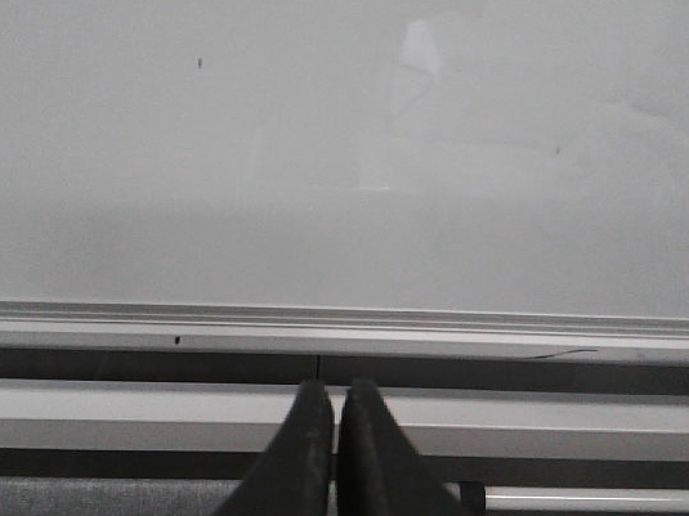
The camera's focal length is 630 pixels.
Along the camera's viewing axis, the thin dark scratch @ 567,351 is 23 cm out.
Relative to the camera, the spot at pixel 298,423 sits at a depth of 9 cm.
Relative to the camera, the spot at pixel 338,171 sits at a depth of 19 cm.
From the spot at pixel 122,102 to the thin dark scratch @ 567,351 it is 17 cm.
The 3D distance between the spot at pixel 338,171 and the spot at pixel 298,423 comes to 11 cm.
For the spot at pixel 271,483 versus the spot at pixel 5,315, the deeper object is the spot at pixel 5,315.
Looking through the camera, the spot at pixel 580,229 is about 20 cm away.
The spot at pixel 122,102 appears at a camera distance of 18 cm.
